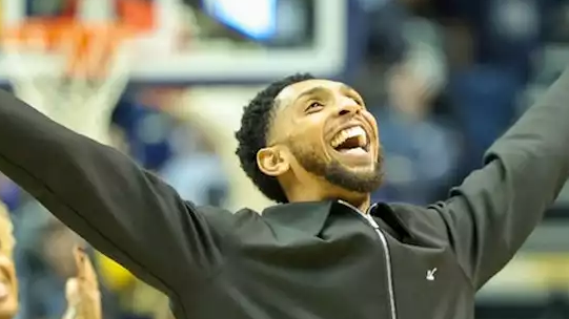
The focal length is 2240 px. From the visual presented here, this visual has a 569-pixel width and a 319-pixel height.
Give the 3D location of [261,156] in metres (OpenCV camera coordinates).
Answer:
(-0.05, -0.01, 4.46)

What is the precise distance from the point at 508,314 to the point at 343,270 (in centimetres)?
1033

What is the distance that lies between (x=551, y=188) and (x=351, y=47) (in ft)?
24.6

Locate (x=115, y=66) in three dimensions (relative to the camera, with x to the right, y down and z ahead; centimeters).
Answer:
(-86, -47, 1141)

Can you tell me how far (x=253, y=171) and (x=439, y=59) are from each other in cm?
1020

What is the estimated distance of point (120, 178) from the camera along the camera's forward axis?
13.4 ft

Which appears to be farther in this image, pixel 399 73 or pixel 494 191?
pixel 399 73

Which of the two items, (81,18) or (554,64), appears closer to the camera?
(81,18)

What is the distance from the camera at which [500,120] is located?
1473 cm

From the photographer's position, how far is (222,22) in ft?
38.0

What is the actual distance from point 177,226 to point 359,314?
1.23 feet

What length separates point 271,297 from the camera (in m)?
4.14

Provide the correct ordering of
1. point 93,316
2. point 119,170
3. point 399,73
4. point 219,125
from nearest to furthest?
point 119,170 < point 93,316 < point 219,125 < point 399,73

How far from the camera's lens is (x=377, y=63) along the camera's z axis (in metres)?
14.5

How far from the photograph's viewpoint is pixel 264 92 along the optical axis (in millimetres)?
4556

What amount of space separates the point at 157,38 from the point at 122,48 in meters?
0.19

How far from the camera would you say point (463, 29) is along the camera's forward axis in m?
15.1

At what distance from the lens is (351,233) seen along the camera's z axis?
13.7 feet

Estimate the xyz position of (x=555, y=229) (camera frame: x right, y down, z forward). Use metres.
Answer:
(1.79, 0.46, 14.70)

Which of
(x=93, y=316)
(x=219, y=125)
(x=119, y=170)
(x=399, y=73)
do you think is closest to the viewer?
(x=119, y=170)

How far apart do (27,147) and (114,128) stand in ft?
31.0

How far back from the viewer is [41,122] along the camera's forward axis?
402cm
